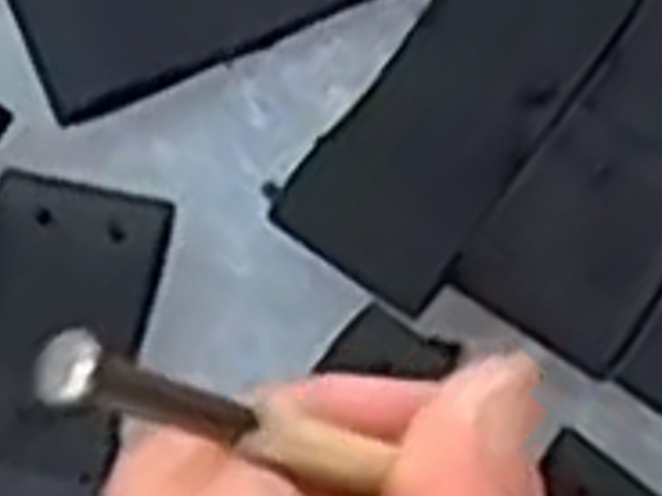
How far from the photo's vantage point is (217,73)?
30.7 centimetres

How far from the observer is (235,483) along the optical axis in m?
0.21

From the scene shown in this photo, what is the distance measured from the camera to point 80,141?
30.1 centimetres

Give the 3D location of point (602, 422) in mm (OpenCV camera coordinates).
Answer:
(36, 23, 284)

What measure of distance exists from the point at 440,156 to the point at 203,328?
0.04 meters

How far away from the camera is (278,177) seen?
302 mm

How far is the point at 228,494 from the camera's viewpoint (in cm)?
21.3

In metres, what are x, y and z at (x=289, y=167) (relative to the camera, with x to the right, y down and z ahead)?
(-0.006, -0.012, 0.302)

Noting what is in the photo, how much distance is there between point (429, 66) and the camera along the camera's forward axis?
30.6 centimetres

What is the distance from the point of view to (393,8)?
30.9 cm

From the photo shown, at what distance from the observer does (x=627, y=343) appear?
11.26 inches

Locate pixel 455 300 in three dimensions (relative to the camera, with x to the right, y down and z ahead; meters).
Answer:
(0.017, 0.007, 0.288)

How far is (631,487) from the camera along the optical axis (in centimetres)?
28.0
